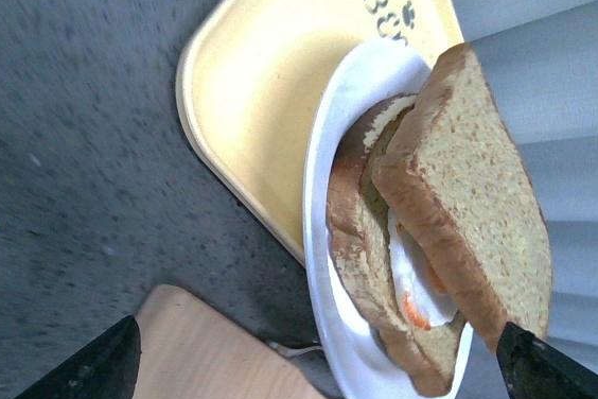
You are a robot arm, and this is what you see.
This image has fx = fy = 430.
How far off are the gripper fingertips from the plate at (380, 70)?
The Euclidean distance from the gripper fingertips to the plate at (380, 70) is 14.4 centimeters.

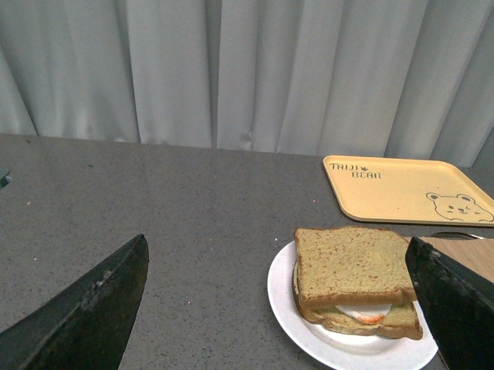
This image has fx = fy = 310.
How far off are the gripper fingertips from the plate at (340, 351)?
The Euclidean distance from the gripper fingertips to the plate at (340, 351) is 27.5 centimeters.

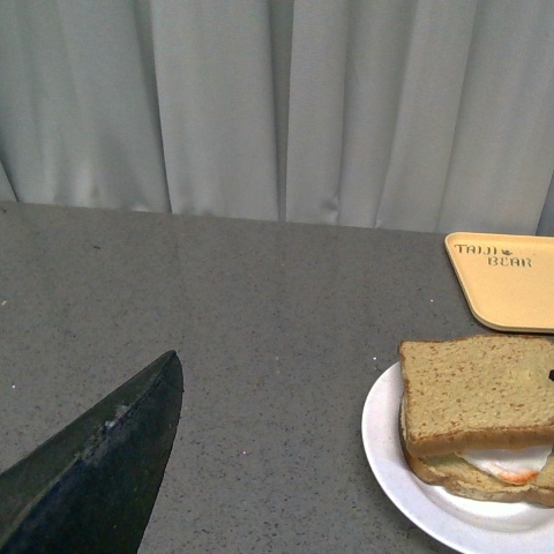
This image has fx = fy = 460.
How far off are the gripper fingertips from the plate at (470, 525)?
The Euclidean distance from the gripper fingertips to the plate at (470, 525) is 27.3 centimeters.

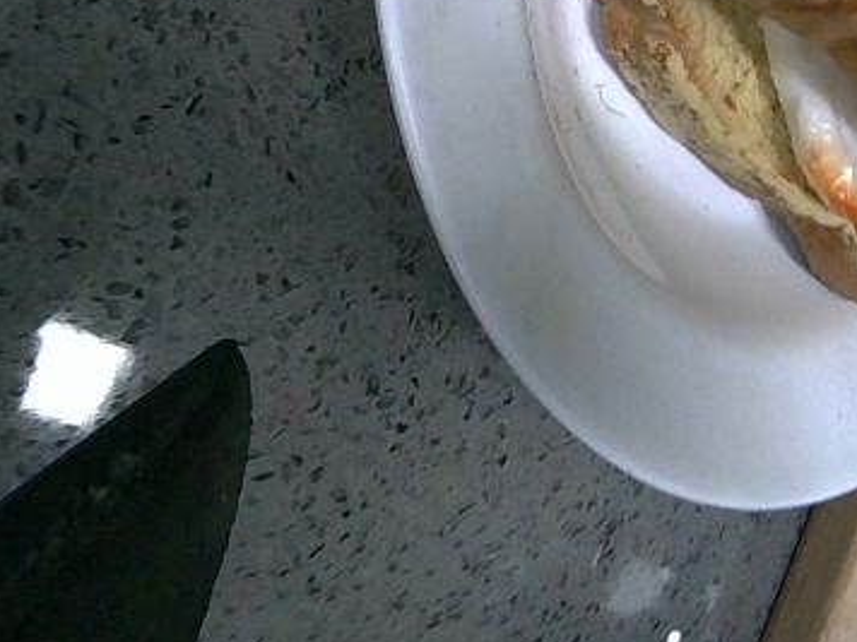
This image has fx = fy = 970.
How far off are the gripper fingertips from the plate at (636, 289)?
The Euclidean distance from the gripper fingertips to the plate is 5.6 centimeters.

